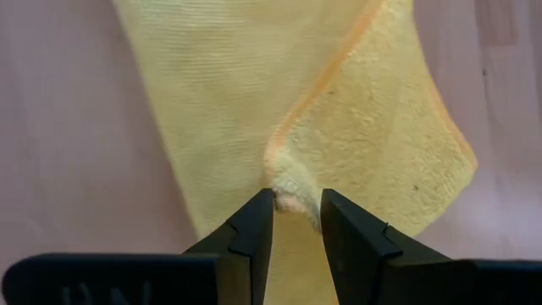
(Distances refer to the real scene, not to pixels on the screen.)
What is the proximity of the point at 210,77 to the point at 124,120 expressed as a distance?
0.040 meters

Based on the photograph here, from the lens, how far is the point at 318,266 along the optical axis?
128 mm

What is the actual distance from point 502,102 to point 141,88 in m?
0.214

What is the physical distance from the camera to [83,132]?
0.109 meters

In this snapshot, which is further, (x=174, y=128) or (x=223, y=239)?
(x=174, y=128)

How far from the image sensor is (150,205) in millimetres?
117

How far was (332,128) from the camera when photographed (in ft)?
0.423

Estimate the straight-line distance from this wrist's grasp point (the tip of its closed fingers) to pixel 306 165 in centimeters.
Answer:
2.2

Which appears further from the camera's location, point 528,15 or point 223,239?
point 528,15

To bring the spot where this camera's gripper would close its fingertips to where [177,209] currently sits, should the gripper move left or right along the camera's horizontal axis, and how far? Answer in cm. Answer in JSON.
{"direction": "left", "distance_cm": 5.2}

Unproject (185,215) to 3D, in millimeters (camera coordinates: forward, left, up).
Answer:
(121, 39, -27)

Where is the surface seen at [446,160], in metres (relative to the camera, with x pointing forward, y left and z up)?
(0.154, -0.098, -0.003)

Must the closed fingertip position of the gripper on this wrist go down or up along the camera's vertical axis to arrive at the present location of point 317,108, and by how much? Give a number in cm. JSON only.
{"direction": "up", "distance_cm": 4.1}

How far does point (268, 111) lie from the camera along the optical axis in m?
0.125

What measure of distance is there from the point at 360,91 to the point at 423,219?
8.0 centimetres

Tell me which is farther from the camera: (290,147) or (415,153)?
(415,153)

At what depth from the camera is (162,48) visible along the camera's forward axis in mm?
113

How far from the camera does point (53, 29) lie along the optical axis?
4.17 inches

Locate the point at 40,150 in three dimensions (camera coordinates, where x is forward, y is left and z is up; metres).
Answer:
(0.105, 0.090, 0.002)

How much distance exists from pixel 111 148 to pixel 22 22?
5.6cm

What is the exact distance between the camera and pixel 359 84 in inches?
5.27

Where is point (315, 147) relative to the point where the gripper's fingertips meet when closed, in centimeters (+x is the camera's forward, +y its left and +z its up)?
(1.7, -0.9, 2.3)

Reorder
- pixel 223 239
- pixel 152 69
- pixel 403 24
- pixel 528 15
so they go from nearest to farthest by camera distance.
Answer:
pixel 223 239
pixel 152 69
pixel 403 24
pixel 528 15

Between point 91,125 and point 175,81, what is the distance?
0.038m

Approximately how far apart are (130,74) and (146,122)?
0.021 m

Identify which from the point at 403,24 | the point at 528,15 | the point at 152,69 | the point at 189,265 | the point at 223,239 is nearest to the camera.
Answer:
the point at 189,265

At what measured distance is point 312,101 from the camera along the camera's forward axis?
0.128 m
